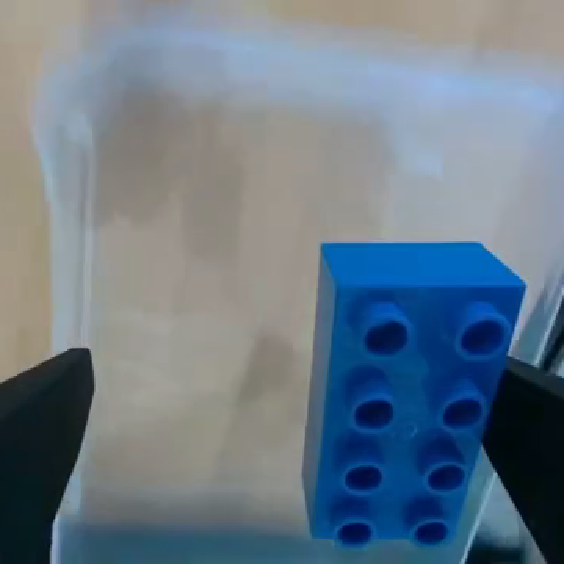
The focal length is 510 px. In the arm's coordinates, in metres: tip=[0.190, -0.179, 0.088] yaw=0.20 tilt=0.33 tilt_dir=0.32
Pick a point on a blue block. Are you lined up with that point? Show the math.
Blue block: at (417, 307)
Where the gripper would land: (269, 375)
Gap right in the picture ~ 0.012 m
Gap up in the picture ~ 0.024 m
Picture right, in the arm's axes = (cos(yaw), sin(yaw)) = (cos(0.20), sin(0.20)) = (0.980, 0.199)
Picture up, in the arm's axes = (-sin(yaw), cos(yaw)) = (-0.199, 0.980)
Move = gap right * picture right + gap up * picture up = 0.012 * (0.980, 0.199) + 0.024 * (-0.199, 0.980) = (0.007, 0.026) m
Goal = tip + move = (0.190, -0.179) + (0.007, 0.026) = (0.197, -0.153) m
Length of the move = sqrt(0.007**2 + 0.026**2) = 0.027 m
Lined up (within 0.02 m)? 0.027 >= 0.02, so no
